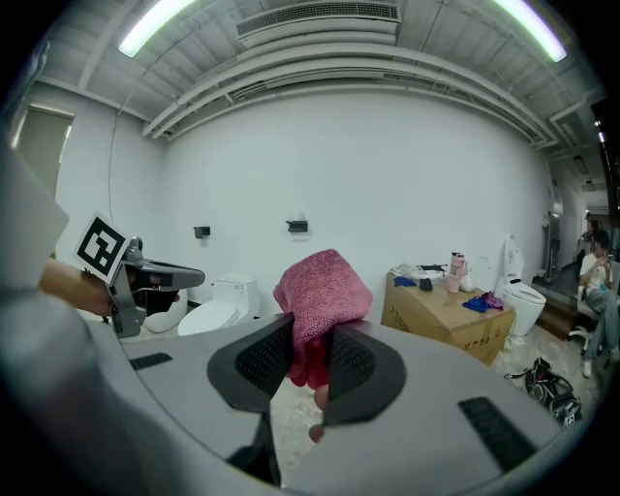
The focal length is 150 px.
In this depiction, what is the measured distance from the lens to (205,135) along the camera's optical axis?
4.239 ft

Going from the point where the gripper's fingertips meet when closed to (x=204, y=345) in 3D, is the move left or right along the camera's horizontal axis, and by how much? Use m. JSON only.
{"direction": "left", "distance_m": 0.041}

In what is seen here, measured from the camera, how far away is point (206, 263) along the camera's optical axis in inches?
56.41

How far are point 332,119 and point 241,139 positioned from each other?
914mm

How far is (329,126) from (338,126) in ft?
0.250

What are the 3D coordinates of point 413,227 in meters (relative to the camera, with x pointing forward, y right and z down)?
(1.058, 0.838, -0.153)

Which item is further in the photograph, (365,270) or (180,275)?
(365,270)

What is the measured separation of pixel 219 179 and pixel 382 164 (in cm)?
156.1

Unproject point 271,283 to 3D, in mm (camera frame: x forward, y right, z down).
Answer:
(1309, -364, 348)

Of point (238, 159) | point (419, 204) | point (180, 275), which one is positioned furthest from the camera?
point (238, 159)

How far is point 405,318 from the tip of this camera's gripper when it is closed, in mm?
976

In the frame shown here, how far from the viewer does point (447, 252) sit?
101.7 centimetres

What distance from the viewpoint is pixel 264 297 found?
1337 mm

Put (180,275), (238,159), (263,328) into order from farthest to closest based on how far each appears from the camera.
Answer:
(238,159), (180,275), (263,328)

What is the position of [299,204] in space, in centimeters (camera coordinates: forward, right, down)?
(119.9, -9.4, -34.3)

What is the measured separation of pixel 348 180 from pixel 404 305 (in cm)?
100.5

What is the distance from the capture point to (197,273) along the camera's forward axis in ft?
0.697

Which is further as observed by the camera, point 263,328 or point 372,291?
point 372,291

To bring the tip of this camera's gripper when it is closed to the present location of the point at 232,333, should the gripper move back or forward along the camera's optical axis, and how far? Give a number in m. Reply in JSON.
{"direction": "back", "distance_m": 0.041}

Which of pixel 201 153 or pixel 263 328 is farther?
pixel 201 153

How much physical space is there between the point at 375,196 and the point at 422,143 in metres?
0.695

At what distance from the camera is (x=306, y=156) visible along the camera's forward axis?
1.139m

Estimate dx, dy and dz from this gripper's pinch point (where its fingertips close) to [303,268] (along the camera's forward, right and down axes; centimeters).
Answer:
(0.5, 0.1, -3.5)

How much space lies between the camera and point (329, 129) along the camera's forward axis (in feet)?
3.529

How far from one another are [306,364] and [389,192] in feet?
4.183

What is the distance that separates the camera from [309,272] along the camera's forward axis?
0.108 m

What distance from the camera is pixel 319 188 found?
45.57 inches
